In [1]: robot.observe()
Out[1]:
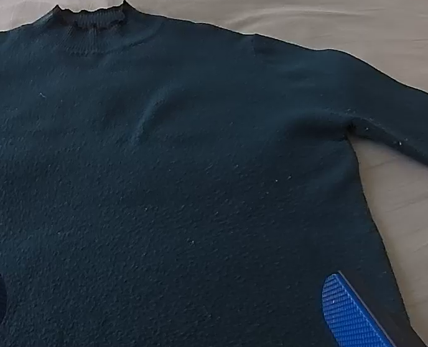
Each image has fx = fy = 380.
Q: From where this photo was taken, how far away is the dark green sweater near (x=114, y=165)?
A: 27.6 cm.
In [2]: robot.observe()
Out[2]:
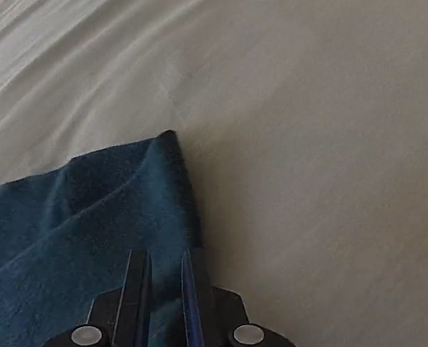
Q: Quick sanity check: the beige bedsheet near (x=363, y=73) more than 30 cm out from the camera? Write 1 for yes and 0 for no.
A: 0
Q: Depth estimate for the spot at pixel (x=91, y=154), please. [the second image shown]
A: 20.4 cm.
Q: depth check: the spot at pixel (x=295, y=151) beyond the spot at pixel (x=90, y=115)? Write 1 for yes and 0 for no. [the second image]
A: 0
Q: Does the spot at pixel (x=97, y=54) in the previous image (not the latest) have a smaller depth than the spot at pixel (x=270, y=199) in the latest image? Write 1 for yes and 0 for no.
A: 0
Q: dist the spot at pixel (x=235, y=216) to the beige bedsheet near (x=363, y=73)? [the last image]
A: 9.1 cm.
